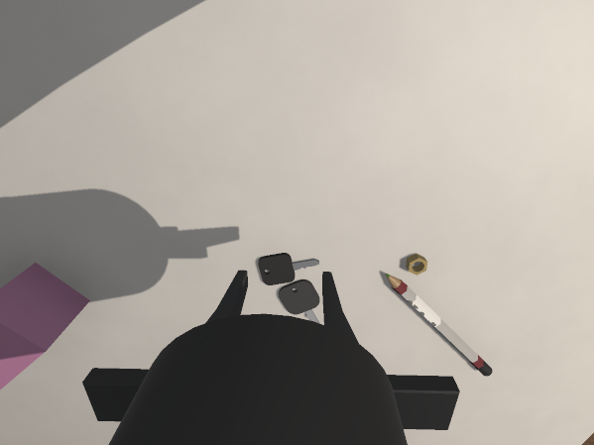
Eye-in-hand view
Quick one: depth of the pencil at (438,324), in cm? A rough figure will do. Answer: 25 centimeters
Quick one: depth of the key at (282,268), in cm? A rough figure will do. Answer: 23 centimeters
Quick one: depth of the nut at (418,268), in cm? A rough figure will do. Answer: 23 centimeters
